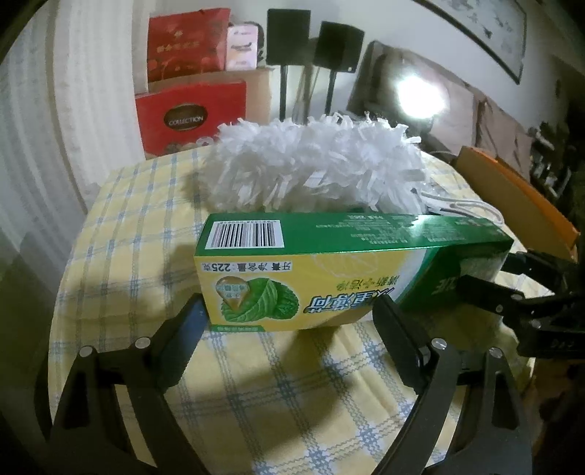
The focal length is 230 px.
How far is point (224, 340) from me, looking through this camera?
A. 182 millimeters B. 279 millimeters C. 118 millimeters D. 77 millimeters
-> C.
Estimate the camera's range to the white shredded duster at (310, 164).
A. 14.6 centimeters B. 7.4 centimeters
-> A.
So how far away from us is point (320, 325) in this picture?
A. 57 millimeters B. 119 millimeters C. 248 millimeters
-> B.
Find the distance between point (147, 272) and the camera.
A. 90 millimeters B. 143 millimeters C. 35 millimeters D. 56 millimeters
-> B.
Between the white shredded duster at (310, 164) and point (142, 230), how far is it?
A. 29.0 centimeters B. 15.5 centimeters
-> B.
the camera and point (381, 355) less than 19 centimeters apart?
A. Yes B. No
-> A.
